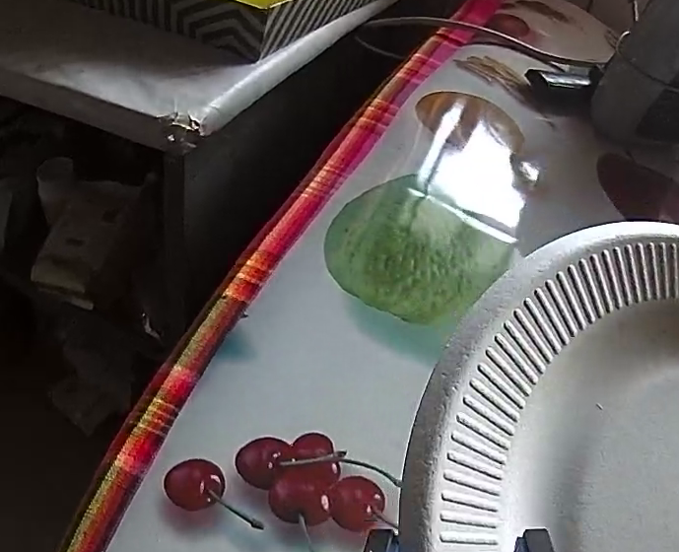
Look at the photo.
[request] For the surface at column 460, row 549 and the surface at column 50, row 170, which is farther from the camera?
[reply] surface at column 50, row 170
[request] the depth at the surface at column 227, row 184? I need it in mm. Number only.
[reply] 431
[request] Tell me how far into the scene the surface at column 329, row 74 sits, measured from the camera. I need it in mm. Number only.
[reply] 489
